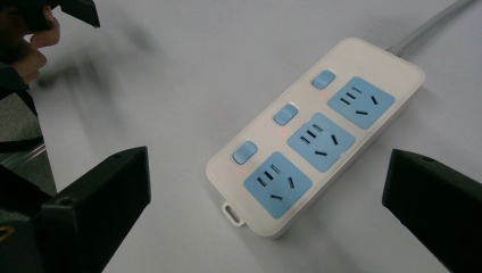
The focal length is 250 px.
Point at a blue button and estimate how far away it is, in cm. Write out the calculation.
Position in the image: (248, 149)
Edge pixels: (236, 161), (254, 143)
Span in pixels = sqrt((254 - 236)^2 + (161 - 143)^2) = 25 px
True span: about 1.8 cm
Depth = focal length * true span / span in pixels = 250 * 1.8 / 25 = 18.0 cm
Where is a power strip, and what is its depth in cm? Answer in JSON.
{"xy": [276, 166], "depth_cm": 17.0}
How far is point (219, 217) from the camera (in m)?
0.193
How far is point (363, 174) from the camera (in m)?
0.182
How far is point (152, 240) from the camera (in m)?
0.198
